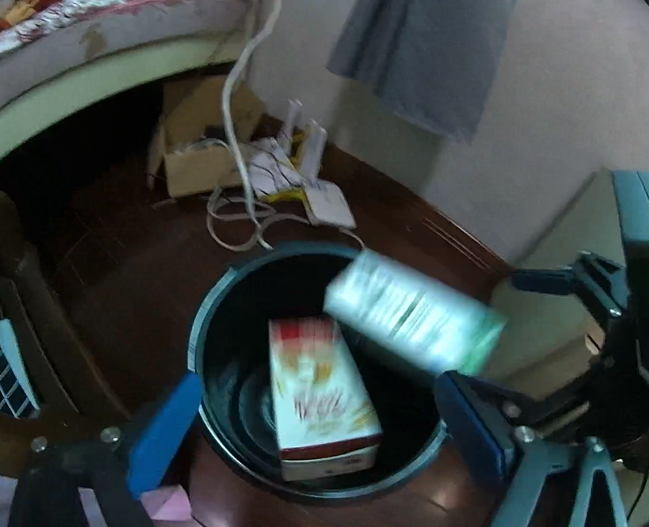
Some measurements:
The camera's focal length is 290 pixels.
[request] Compared to the green-and-white carton located at (412,319), how much farther from the lens is the dark wooden floor located at (133,271) in millimetres?
[reply] ~305 mm
[request] Compared with the cardboard box located at (200,166), is the black bin located at (209,328) closer to the camera? True or false?
[reply] True
[request] depth of the point at (288,515)
I need it in millimetres.
[reply] ~307 mm
[request] Which is the more distant of the point at (116,92) and the point at (288,143)?
[reply] The point at (288,143)
[request] How much farther from the viewer is the point at (510,163) than the point at (431,505) in millimetres?
[reply] ~177 mm
[request] State how much farther from the camera the point at (287,106) is than the point at (333,230). I need it in millimetres.
[reply] ~108 mm
